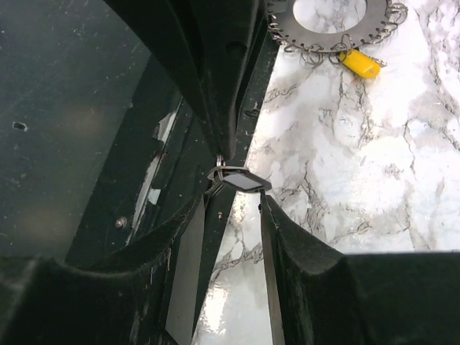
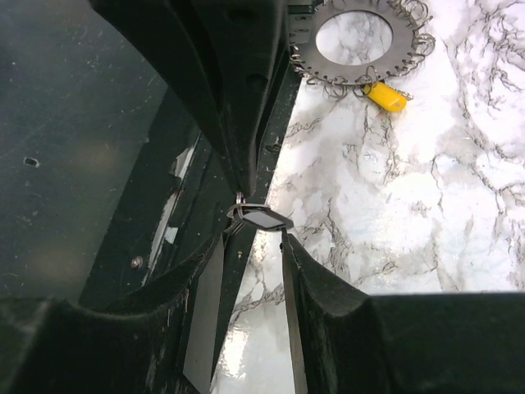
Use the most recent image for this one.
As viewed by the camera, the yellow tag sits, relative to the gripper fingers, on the right.
